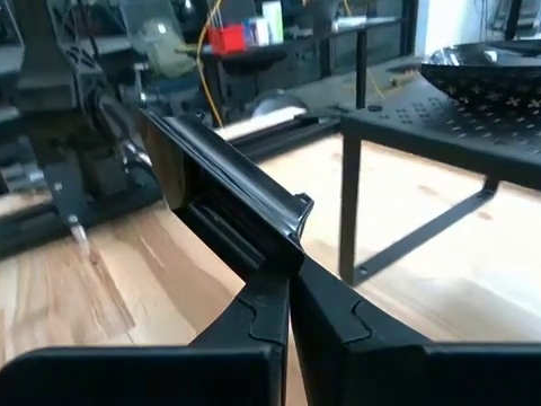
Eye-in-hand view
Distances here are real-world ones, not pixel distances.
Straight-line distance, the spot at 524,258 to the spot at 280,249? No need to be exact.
Roughly 28 centimeters in a straight line.
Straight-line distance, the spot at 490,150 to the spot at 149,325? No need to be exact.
Roughly 25 centimeters in a straight line.
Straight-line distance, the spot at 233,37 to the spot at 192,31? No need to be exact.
Roughly 105 centimeters in a straight line.
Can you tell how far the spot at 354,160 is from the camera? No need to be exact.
Roughly 23 centimeters from the viewpoint.
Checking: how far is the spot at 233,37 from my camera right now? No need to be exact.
About 206 centimeters.
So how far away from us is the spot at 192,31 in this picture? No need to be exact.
Depth: 291 centimeters.
